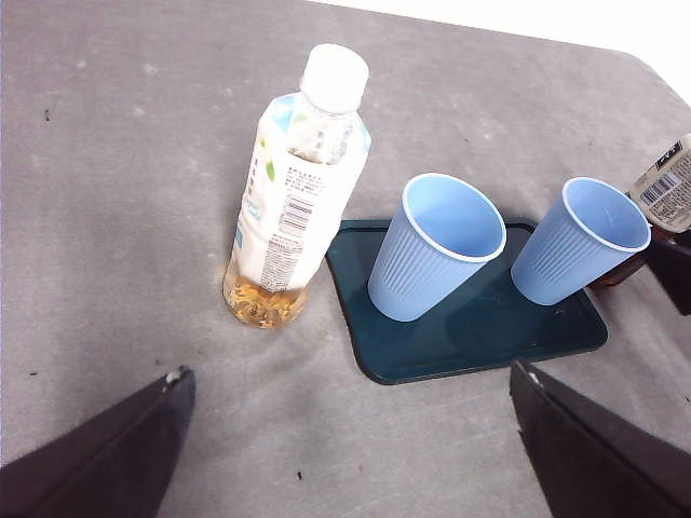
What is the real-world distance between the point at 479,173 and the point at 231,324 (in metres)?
0.364

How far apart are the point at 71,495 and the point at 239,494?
251mm

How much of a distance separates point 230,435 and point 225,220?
7.18 inches

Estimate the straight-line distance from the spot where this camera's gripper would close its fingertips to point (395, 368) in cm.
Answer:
26.8

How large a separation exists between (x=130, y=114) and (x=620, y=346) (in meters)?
0.523

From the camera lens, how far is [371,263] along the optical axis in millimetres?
443

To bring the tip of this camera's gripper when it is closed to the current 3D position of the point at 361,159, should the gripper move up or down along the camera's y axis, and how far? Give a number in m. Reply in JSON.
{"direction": "up", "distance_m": 0.085}

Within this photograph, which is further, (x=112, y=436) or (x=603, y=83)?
(x=603, y=83)

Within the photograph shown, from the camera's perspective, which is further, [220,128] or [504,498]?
[220,128]

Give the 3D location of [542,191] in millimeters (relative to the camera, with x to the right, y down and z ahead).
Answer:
(234, -85, 609)

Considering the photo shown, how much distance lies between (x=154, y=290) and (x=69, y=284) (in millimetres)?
56

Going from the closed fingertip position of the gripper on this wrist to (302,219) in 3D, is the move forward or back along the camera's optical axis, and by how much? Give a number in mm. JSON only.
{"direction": "forward", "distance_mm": 154}

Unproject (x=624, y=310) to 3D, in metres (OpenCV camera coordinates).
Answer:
(0.289, 0.054, 0.525)

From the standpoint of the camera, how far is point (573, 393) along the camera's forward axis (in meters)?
0.102

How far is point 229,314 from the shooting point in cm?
37.3

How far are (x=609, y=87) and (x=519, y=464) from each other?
0.740 m

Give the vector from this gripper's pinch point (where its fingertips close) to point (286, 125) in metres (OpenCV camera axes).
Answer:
(-0.035, -0.099, 0.128)

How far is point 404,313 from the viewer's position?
40.2 centimetres

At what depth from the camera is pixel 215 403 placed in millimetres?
332

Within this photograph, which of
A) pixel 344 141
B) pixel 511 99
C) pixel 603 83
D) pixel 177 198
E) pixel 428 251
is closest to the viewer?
pixel 344 141

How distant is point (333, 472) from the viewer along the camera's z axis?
329mm

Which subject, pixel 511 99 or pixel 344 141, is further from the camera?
pixel 511 99

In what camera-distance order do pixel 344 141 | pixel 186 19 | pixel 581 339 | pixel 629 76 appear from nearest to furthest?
pixel 344 141 → pixel 581 339 → pixel 186 19 → pixel 629 76

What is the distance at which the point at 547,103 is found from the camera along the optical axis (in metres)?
0.752

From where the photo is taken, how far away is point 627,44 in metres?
0.975

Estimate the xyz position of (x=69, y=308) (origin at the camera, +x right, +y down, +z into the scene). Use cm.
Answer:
(-19.4, 3.3, 33.8)

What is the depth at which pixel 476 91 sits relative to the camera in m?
0.704
